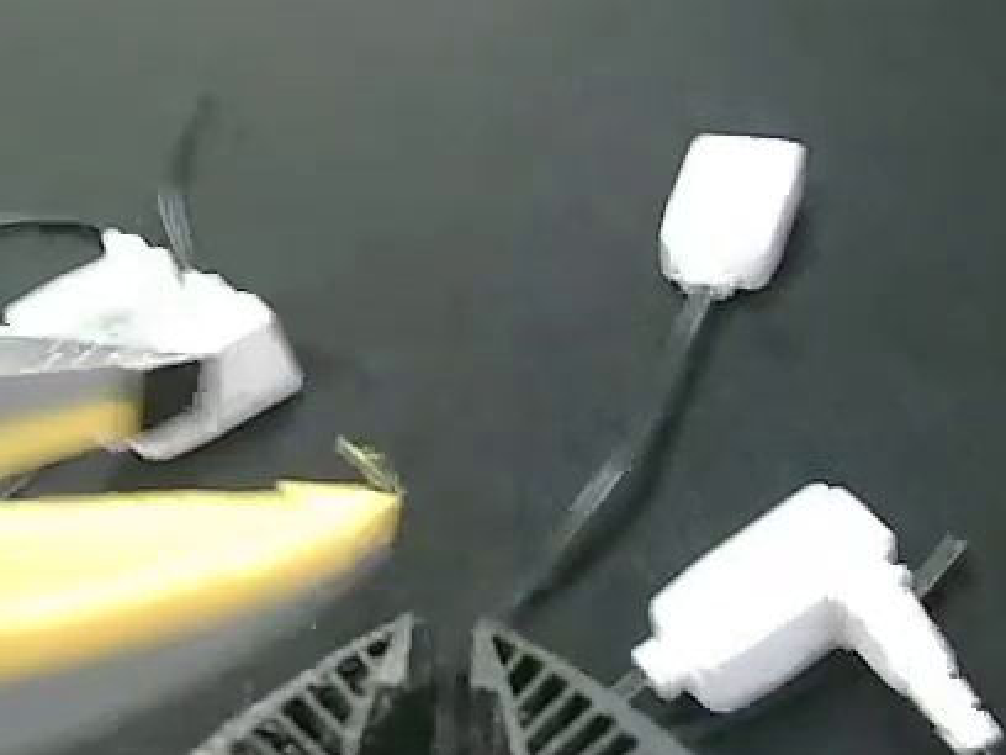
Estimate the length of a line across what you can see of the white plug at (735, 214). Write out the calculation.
Actual span ≈ 3.4 cm
Edge pixels: (670, 198), (789, 228)
Span in the image = √((789 − 670)² + (228 − 198)²) = 123 px
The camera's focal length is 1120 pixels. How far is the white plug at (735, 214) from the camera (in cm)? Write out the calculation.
Distance from the camera = focal length × actual span ÷ span in the image = 1120 × 3.4 ÷ 123 = 31.0 cm
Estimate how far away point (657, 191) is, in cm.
33.7
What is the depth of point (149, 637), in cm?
13.4
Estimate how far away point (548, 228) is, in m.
0.34
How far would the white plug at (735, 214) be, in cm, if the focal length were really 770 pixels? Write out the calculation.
Distance from the camera = focal length × actual span ÷ span in the image = 770 × 3.4 ÷ 123 = 21.3 cm
